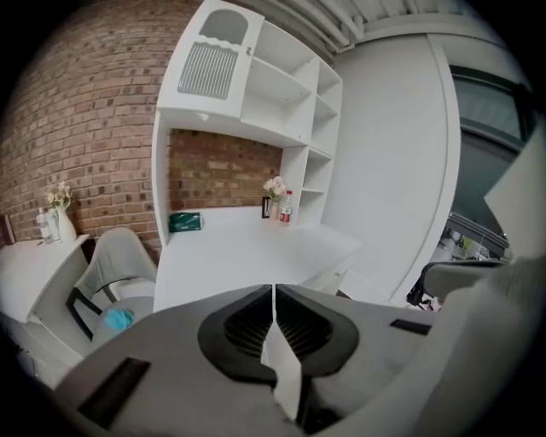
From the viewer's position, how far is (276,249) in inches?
22.58

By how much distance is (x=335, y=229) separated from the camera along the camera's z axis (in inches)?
47.78

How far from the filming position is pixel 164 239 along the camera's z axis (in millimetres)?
430

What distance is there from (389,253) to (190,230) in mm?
1389

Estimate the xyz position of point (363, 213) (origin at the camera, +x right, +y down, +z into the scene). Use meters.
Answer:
(0.782, -0.032, 0.974)

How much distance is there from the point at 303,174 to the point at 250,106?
0.530m

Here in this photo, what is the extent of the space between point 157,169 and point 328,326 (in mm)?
590

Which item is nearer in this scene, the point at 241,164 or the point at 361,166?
the point at 241,164

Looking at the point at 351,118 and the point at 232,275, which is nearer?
the point at 232,275

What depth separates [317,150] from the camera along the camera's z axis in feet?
2.400

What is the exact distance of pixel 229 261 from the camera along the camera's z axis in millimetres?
448

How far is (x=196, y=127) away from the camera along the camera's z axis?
496mm

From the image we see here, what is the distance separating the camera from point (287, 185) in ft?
2.773

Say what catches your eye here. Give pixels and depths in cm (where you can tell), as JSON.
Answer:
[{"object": "rough brick wall", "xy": [85, 128]}, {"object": "green box", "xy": [184, 222], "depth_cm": 57.2}]

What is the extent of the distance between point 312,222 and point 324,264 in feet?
1.773

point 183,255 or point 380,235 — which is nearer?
point 183,255

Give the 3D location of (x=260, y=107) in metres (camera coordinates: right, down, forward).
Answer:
(-0.077, -0.686, 0.659)

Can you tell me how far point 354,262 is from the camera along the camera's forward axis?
3.460 feet
